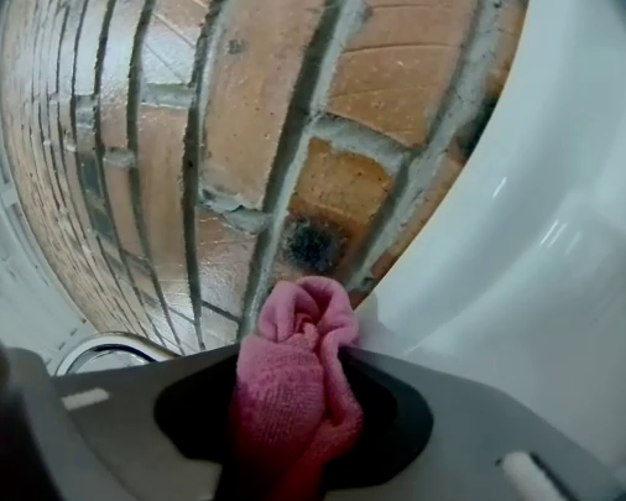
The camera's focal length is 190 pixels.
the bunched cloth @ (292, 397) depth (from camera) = 70 mm.
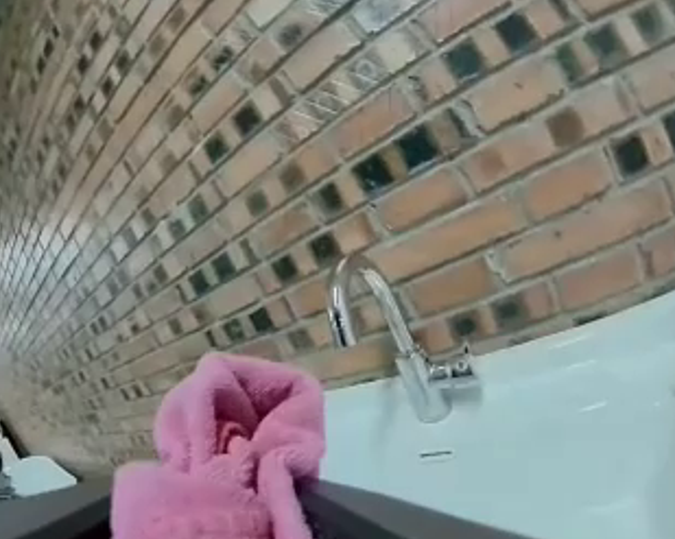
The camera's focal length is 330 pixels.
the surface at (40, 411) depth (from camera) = 1423 mm.
